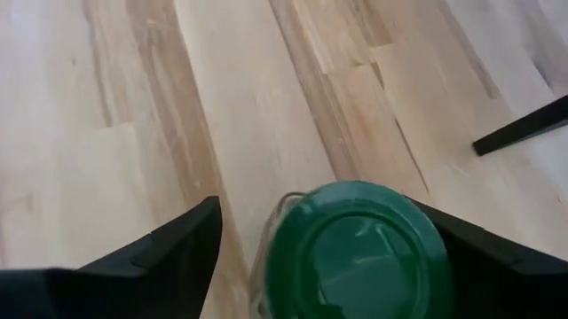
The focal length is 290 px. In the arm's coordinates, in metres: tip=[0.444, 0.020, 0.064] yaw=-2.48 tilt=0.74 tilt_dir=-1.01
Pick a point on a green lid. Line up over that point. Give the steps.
Green lid: pixel (358, 264)
Where the gripper would land: (310, 209)
Offset right in the image ≈ 0.003 m
Offset up in the image ≈ -0.020 m
Image right, in the arm's axes = (cos(yaw), sin(yaw)) = (cos(-2.48), sin(-2.48)) = (-0.789, -0.614)
Image up, in the arm's axes = (-sin(yaw), cos(yaw)) = (0.614, -0.789)
Move = offset right × image right + offset up × image up = 0.003 × (-0.789, -0.614) + (-0.020) × (0.614, -0.789) = (-0.015, 0.014) m
Goal = tip + move = (0.444, 0.020) + (-0.015, 0.014) = (0.429, 0.034) m
Length of the move = √((-0.015)² + 0.014²) = 0.021 m
Lined up already (within 0.02 m)? 0.021 ≥ 0.02, so no
